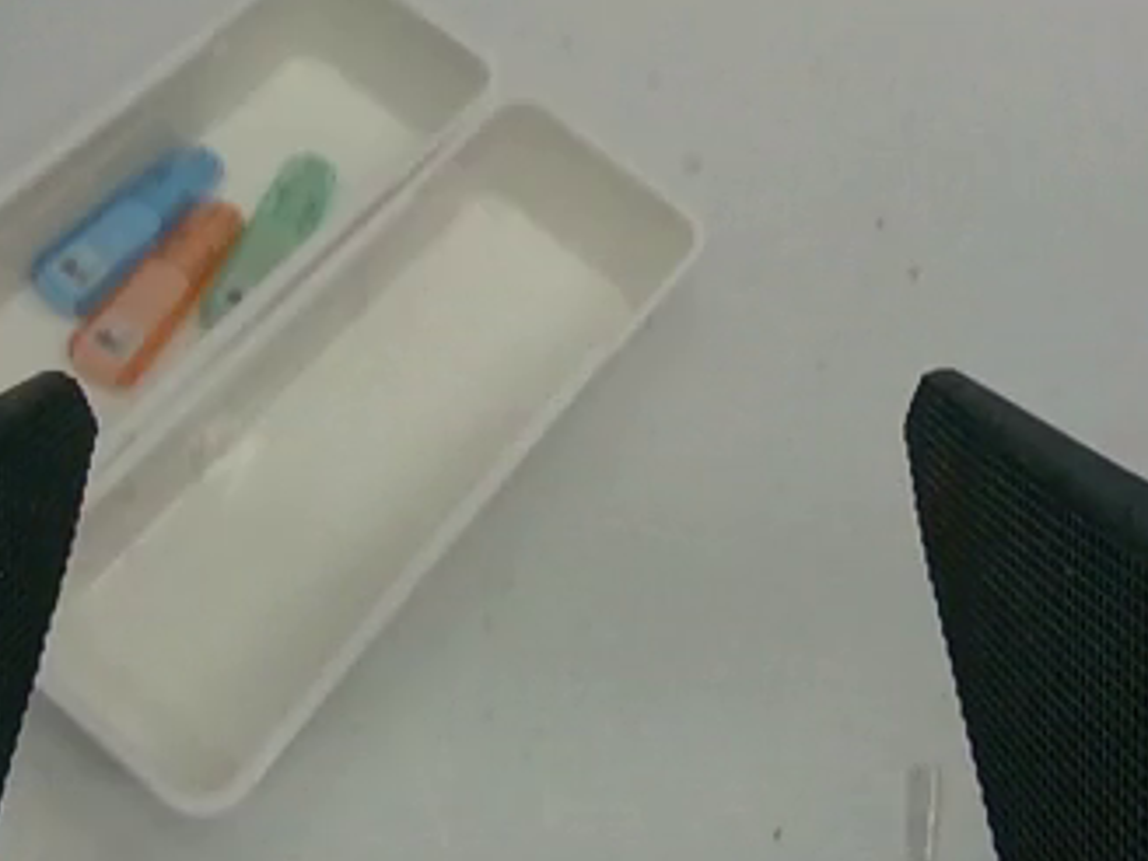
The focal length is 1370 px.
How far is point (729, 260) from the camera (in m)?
0.583
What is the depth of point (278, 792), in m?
0.437
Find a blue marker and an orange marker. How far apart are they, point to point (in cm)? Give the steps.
Blue marker: at (124, 229), depth ~ 50.6 cm
Orange marker: at (155, 299), depth ~ 49.5 cm
Gap in the image plane ~ 3.0 cm
Depth gap = 50.6 - 49.5 = 1.1 cm
Total distance = sqrt(gap in the image plane**2 + depth gap**2) = sqrt(3.0**2 + 1.1**2) = 3.2 cm
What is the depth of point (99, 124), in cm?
47.6
